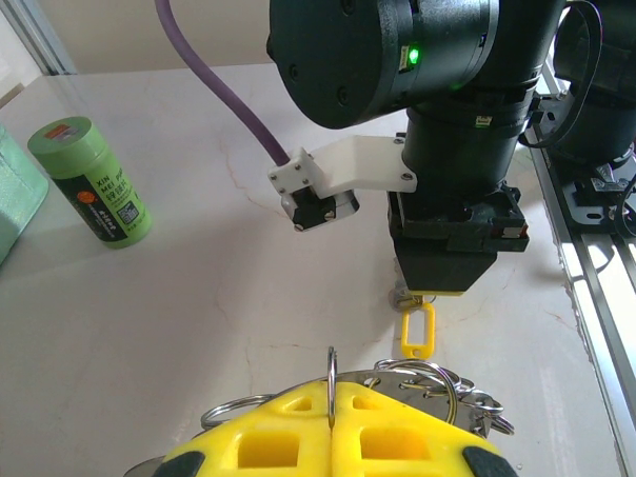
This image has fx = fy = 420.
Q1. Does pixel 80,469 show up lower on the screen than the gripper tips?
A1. yes

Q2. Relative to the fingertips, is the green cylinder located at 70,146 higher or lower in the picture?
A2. higher

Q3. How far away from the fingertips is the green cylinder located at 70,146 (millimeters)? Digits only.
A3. 304

